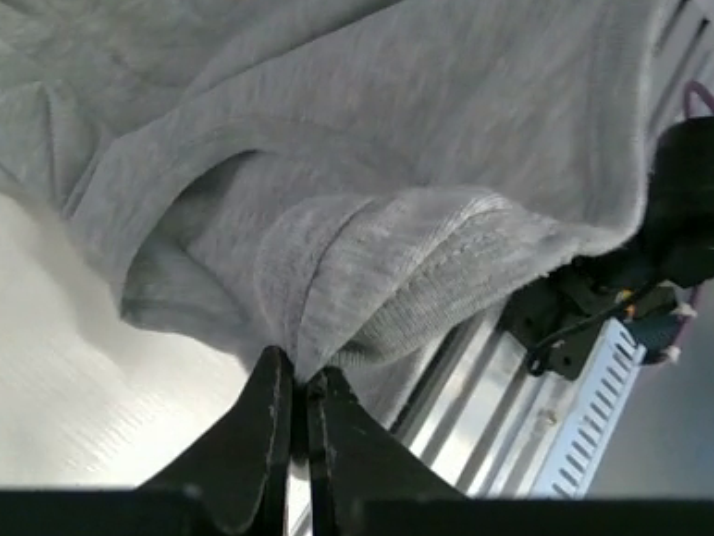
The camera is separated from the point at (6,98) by 334 mm.
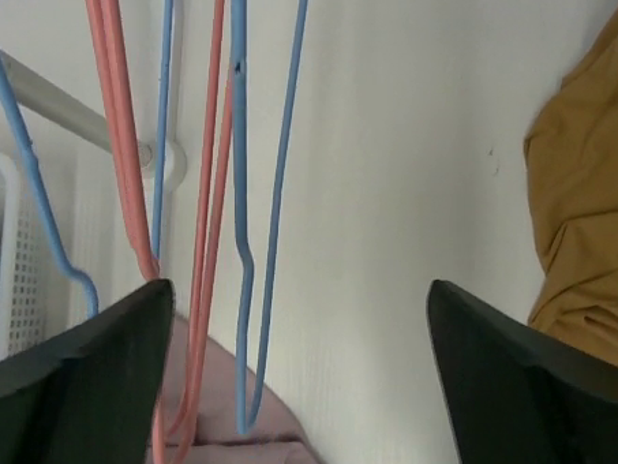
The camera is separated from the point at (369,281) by 506 mm.
